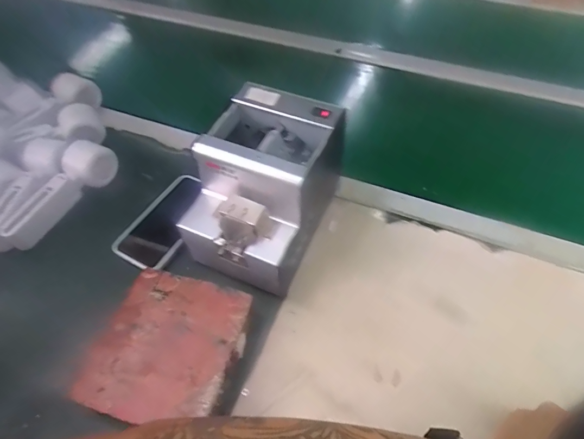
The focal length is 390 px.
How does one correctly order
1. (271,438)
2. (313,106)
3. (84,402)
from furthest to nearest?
(313,106), (84,402), (271,438)

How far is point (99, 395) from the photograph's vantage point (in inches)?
13.92

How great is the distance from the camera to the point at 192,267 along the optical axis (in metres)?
0.476

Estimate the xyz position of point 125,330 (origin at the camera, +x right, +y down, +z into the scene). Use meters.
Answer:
(-0.169, 0.113, 0.393)

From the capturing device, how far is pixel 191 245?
1.494 feet

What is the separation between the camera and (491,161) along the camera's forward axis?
54.7 centimetres

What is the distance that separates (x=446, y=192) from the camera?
1.823 ft

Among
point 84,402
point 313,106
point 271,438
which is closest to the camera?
point 271,438

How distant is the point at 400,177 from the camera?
54.2cm

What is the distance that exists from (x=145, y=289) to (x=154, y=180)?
19.2 cm

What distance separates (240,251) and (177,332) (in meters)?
0.101

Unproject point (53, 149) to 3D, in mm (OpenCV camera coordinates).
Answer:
(-319, -94, 518)

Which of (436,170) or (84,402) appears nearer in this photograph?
(84,402)

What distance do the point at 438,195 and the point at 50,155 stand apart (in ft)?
1.758

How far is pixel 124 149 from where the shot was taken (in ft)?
1.821

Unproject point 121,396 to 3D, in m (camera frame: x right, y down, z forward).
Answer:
(-0.155, 0.162, 0.354)

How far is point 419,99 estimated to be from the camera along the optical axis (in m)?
0.521

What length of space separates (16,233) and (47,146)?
12.1cm

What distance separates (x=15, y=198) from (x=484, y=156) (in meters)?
0.620

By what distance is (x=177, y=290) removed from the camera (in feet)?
1.375

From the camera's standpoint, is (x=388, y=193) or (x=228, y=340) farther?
(x=388, y=193)

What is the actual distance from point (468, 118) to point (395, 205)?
155 mm
